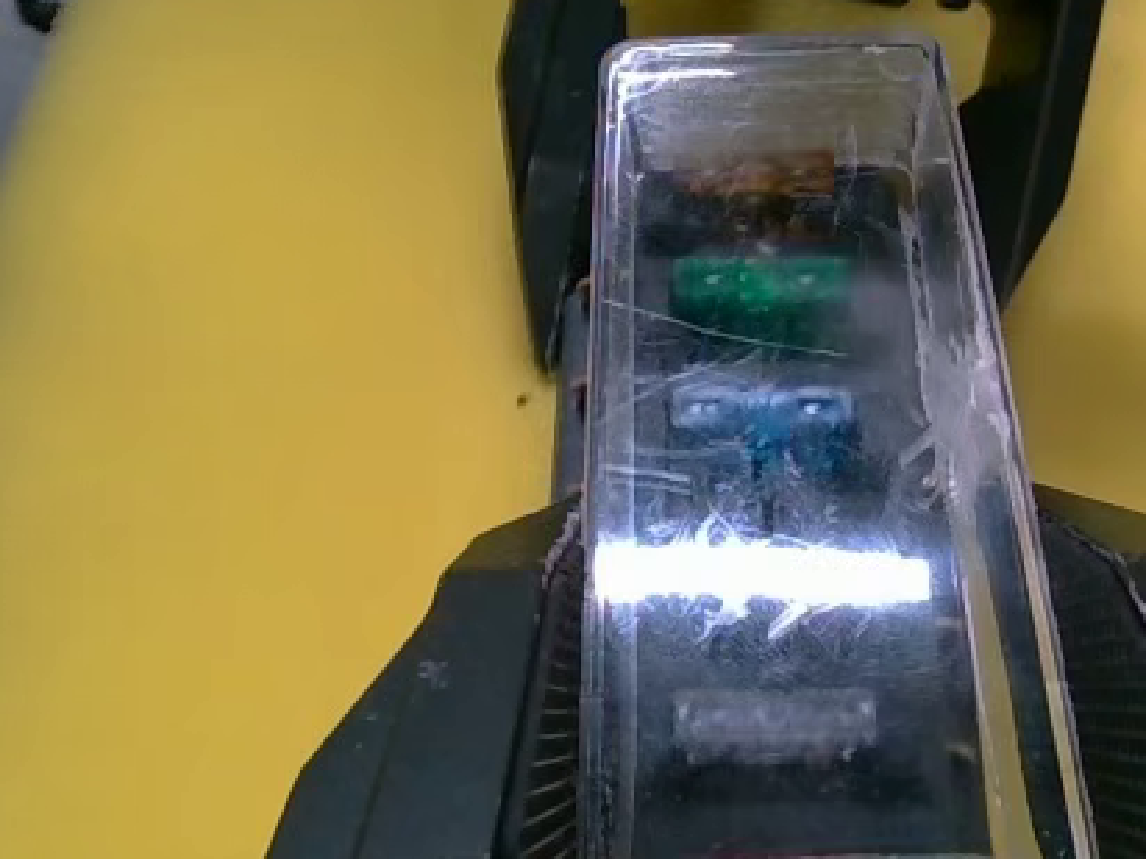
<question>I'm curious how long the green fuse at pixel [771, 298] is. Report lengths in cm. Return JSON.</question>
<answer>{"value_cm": 1.7}</answer>
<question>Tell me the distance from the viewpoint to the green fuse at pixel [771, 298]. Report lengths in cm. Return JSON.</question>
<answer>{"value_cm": 10.7}</answer>
